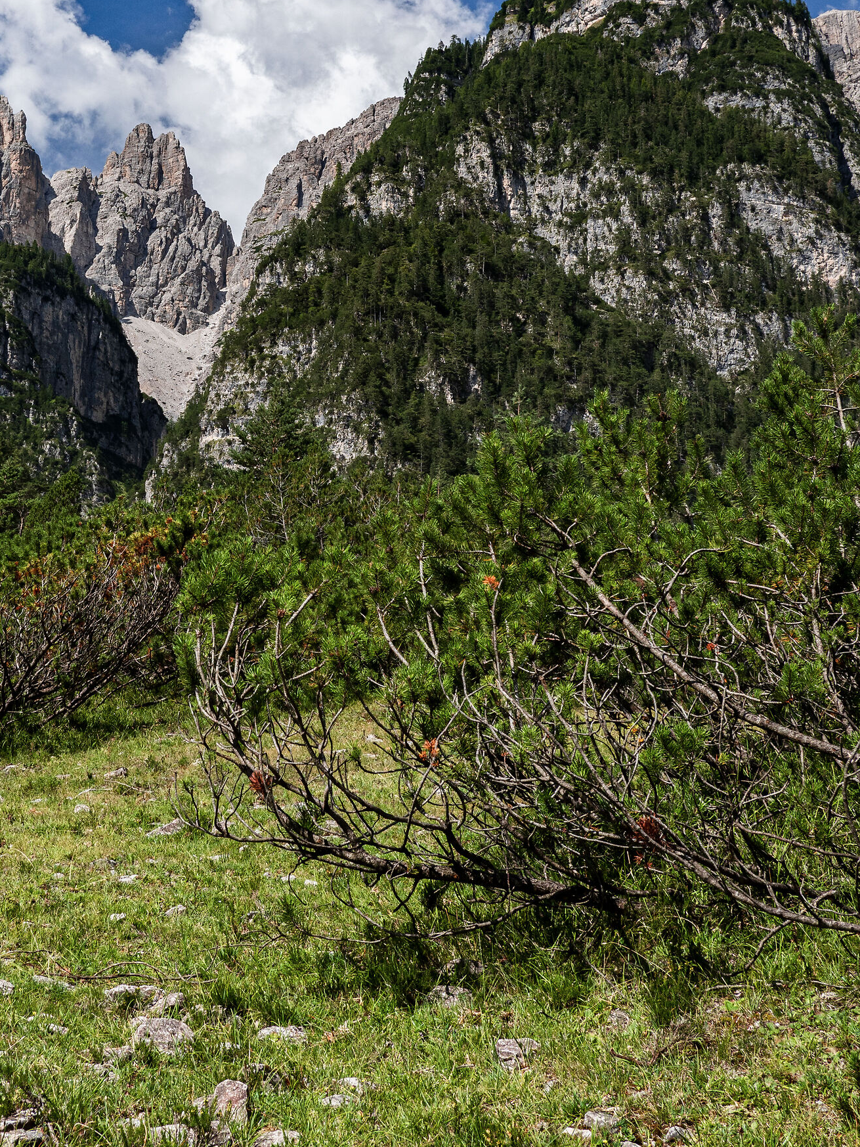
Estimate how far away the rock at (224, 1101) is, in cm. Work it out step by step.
Edge pixels: (193, 1102), (248, 1101)
True span ≈ 14.7 cm
Span in pixels = √((248 − 193)² + (1102 − 1101)²) = 55 px
Focal length ≈ 1820 px
Depth = focal length × true span ÷ span in pixels = 1820 × 14.7 ÷ 55 = 486.4 cm
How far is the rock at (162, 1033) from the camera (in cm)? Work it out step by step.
Edge pixels: (130, 1028), (193, 1040)
True span ≈ 19.4 cm
Span in pixels = √((193 − 130)² + (1040 − 1028)²) = 64 px
Depth = focal length × true span ÷ span in pixels = 1820 × 19.4 ÷ 64 = 551.7 cm
